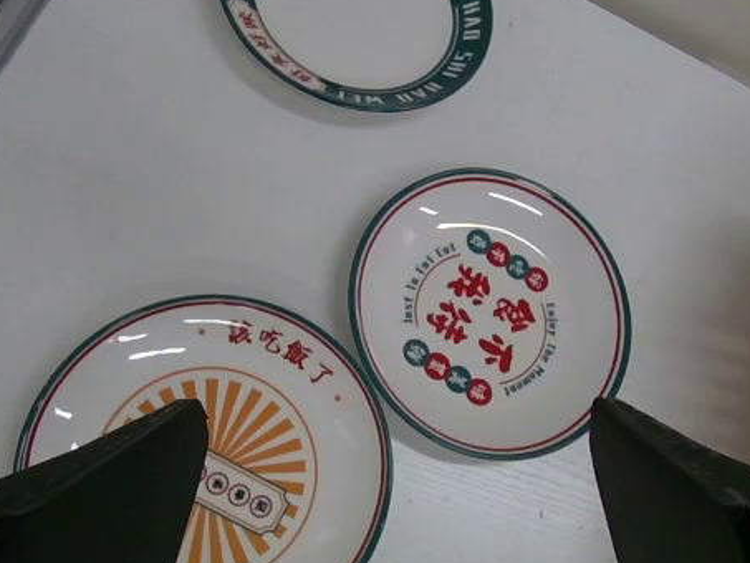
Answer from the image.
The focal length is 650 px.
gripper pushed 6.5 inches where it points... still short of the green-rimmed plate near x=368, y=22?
Yes

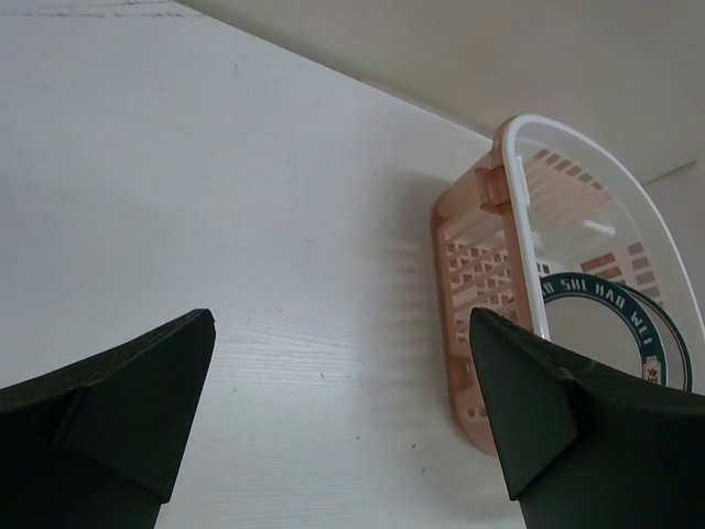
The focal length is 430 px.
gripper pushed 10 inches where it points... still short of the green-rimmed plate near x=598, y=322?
No

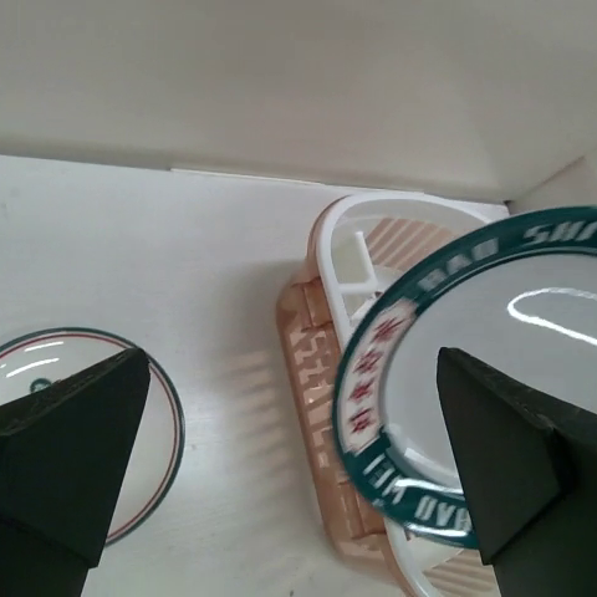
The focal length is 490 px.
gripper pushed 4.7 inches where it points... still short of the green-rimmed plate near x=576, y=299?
No

